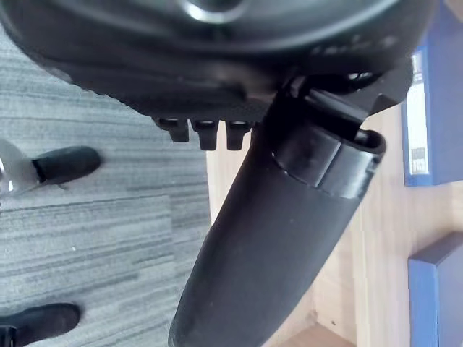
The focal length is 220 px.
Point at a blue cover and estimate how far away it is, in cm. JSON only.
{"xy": [432, 108], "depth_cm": 31.0}
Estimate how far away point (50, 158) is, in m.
0.454
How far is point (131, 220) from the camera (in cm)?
54.7
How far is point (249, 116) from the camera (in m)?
0.081
